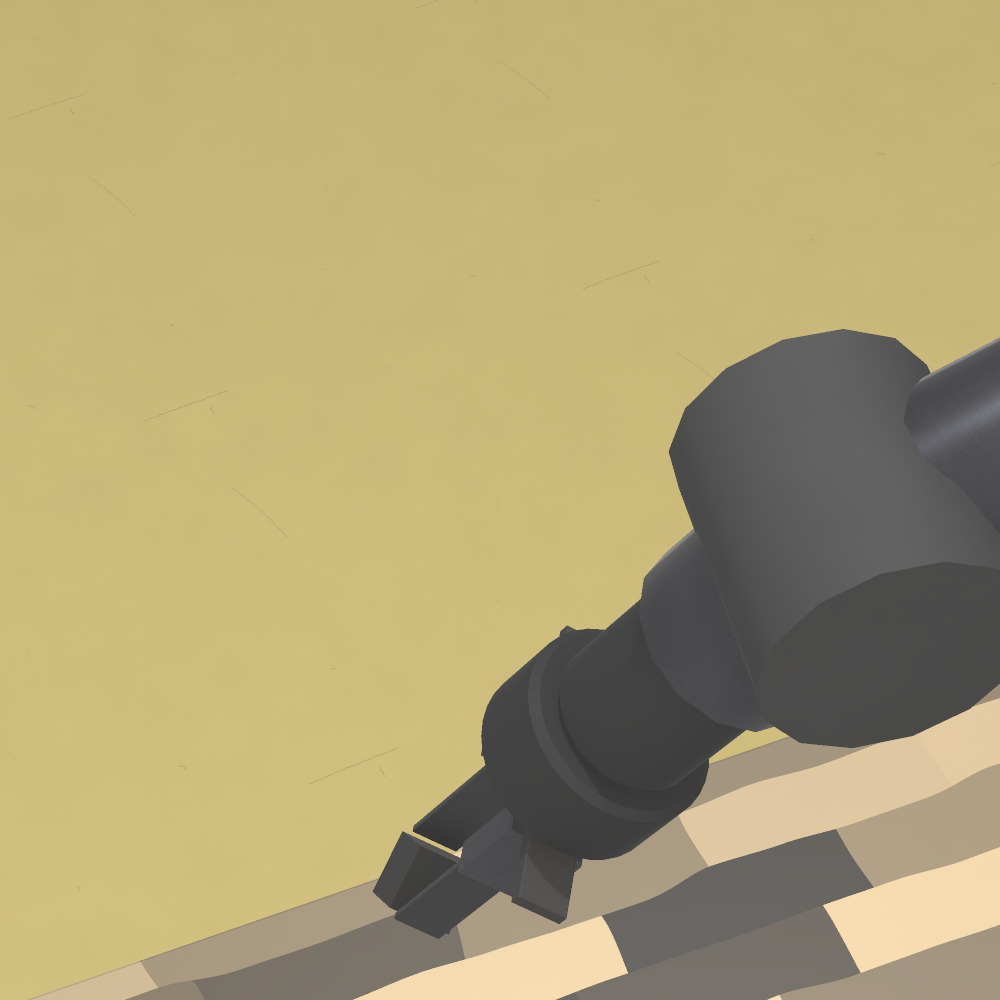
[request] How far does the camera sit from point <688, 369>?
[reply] The camera is 8.4 feet from point <688, 369>.
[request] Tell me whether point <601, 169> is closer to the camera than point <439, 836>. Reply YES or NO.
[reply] NO
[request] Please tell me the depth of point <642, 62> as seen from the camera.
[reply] Somewhere near 9.3 feet.
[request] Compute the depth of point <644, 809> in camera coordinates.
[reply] I'd estimate 3.5 feet.
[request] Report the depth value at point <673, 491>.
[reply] Looks like 8.2 feet.
